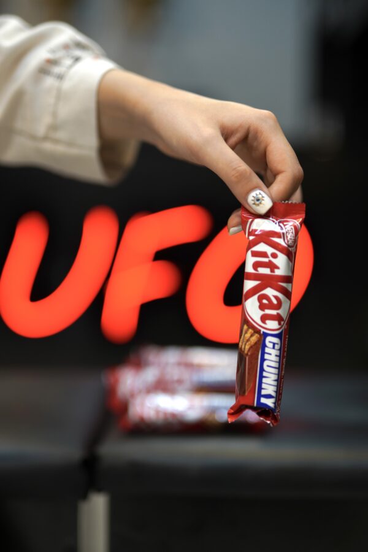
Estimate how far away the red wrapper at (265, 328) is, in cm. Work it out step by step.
Edge pixels: (278, 202), (262, 419)
True span: about 14.8 cm
Span in pixels = sqrt((278 - 262)^2 + (419 - 202)^2) = 218 px
Focal length: about 770 px
Depth = focal length * true span / span in pixels = 770 * 14.8 / 218 = 52.3 cm
